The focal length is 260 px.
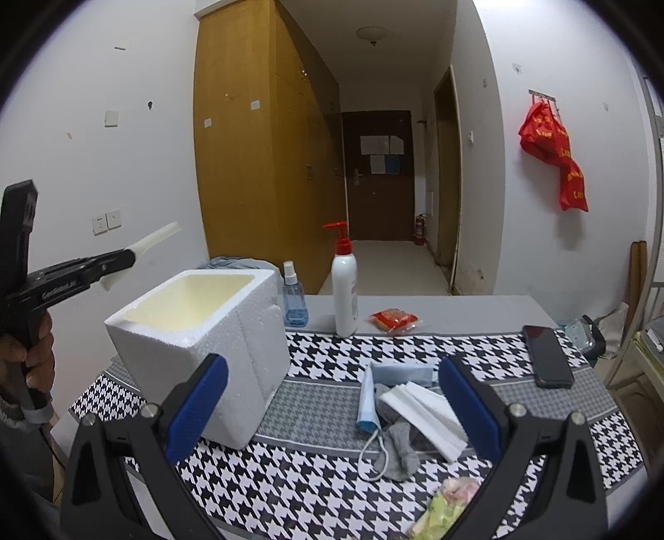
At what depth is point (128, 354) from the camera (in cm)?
21.6

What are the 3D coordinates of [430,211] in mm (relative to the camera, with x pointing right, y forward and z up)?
(1311, 3134, 947)

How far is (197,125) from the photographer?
50.88 inches

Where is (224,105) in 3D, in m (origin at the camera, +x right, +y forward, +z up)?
(-0.684, 1.214, 1.121)

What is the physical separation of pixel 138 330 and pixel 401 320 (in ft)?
1.322

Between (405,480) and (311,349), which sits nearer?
(405,480)

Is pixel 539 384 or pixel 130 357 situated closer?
pixel 130 357

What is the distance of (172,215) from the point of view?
4.178 feet

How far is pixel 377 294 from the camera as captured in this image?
229.3 cm

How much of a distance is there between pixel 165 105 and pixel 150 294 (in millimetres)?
1507

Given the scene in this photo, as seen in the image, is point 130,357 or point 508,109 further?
point 508,109

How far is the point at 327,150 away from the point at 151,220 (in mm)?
2049

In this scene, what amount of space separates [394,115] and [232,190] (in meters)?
2.977

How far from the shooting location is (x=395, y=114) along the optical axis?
3.109m

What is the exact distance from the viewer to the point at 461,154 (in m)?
1.658

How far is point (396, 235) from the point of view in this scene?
386.6 centimetres

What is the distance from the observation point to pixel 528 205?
1.020 metres
